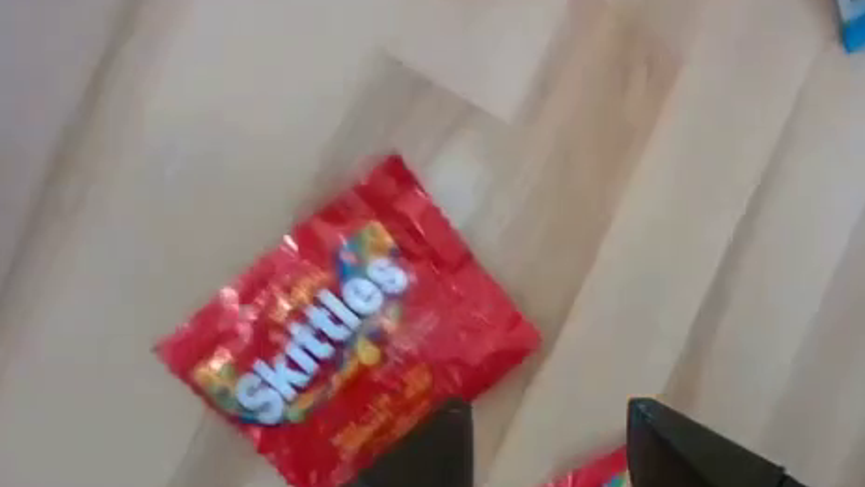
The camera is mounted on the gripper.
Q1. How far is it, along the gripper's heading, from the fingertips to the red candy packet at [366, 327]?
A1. Estimated 5.9 cm.

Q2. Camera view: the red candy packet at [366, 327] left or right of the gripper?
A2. Left!

